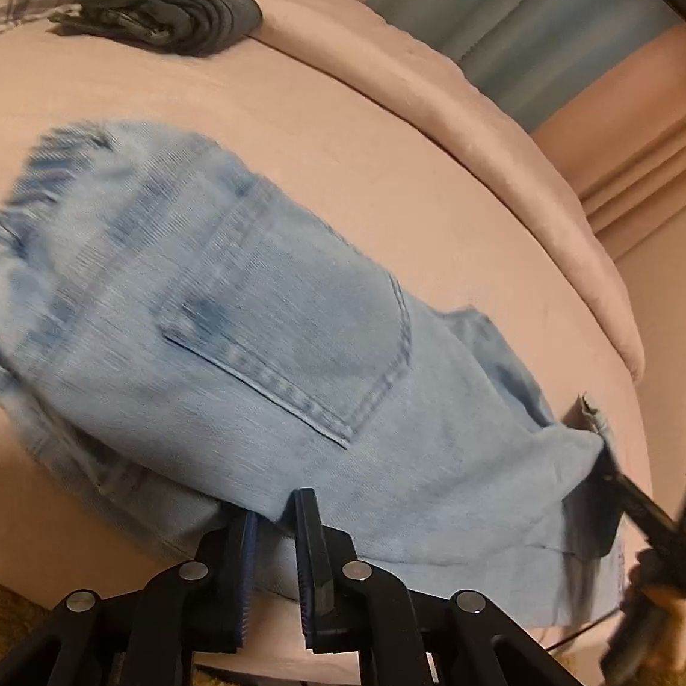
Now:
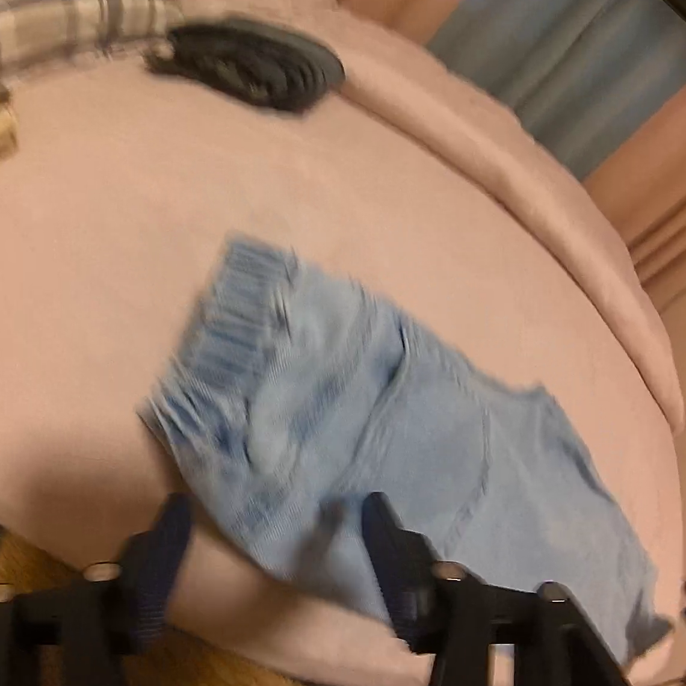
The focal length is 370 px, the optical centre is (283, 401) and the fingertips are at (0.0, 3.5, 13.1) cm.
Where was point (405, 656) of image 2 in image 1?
[317, 654]
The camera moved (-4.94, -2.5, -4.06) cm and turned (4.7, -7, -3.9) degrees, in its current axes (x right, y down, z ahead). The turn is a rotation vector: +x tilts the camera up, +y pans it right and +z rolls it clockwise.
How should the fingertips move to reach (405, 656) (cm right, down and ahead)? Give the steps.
In image 1: (317, 654)
Lens distortion: too large to triangulate
Estimated depth ≈ 16.2 cm
Right of the camera ≈ 6.8 cm
Down from the camera ≈ 14.2 cm
Offset = (right, down, depth) - fingertips = (6.8, 14.2, 16.2) - (0.0, 3.5, 13.1) = (6.8, 10.7, 3.1) cm
Would closing now pinch that exact spot? no
